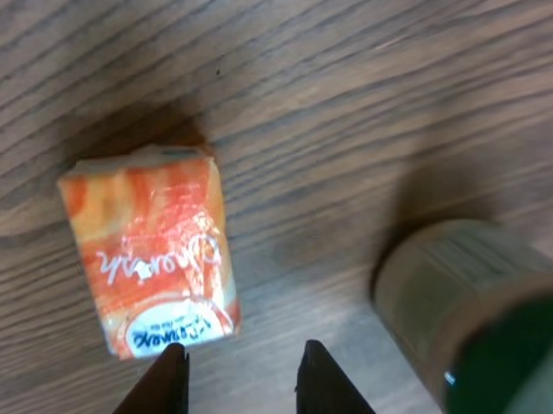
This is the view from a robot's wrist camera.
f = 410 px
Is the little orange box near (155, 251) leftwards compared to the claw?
Yes

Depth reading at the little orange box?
Roughly 139 millimeters from the viewpoint.

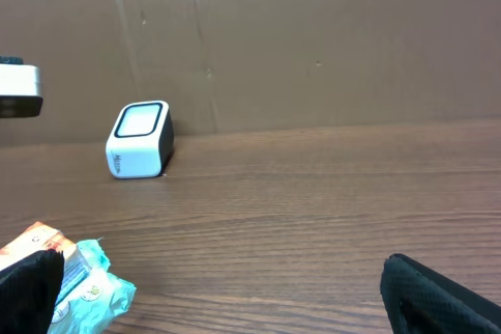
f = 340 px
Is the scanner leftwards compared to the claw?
Yes

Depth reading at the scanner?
Roughly 518 millimeters from the viewpoint.

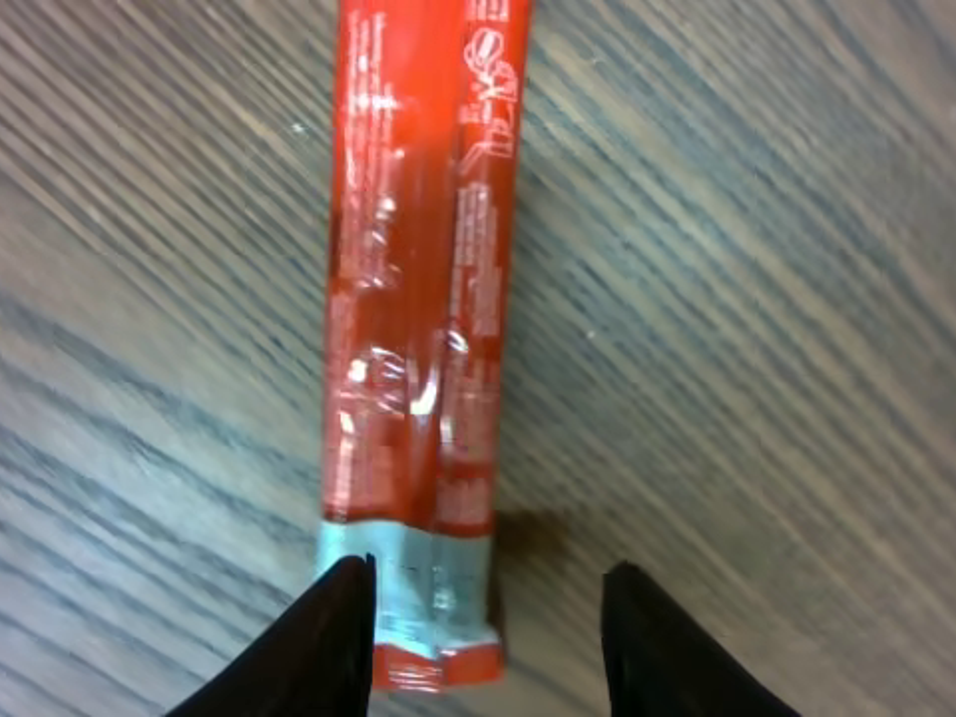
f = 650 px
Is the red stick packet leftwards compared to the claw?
Yes

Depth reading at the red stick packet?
Roughly 105 millimeters from the viewpoint.

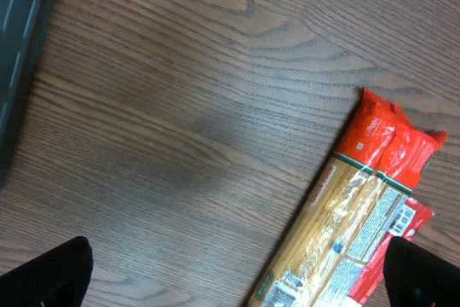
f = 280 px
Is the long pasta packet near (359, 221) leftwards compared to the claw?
No

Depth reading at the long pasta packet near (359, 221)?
Roughly 254 millimeters from the viewpoint.

